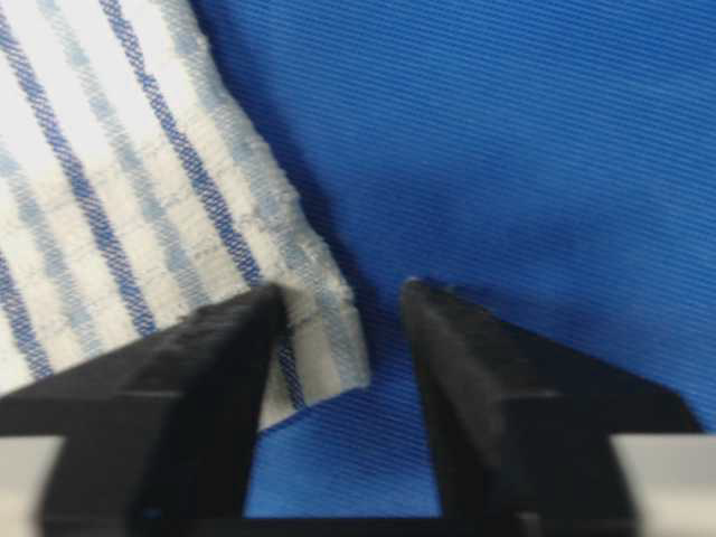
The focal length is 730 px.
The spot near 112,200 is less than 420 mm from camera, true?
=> yes
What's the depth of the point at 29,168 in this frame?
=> 175 mm
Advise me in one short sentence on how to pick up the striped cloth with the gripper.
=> Pinch a corner or raised fold of the cloth gently between the fingers, then lift it slowly.
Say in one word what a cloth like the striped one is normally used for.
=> Drying
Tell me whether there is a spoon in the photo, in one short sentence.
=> No, there is no spoon in the photo.
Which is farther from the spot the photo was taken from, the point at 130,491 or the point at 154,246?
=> the point at 154,246
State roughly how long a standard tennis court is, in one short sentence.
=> A standard tennis court is about 23.8 metres long.
